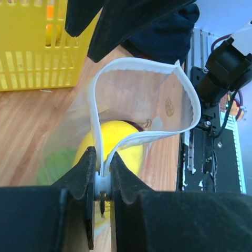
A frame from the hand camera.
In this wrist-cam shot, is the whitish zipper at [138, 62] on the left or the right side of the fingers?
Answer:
right
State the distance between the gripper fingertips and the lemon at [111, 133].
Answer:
5.8 cm
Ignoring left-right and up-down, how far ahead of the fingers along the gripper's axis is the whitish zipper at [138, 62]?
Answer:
9.9 cm
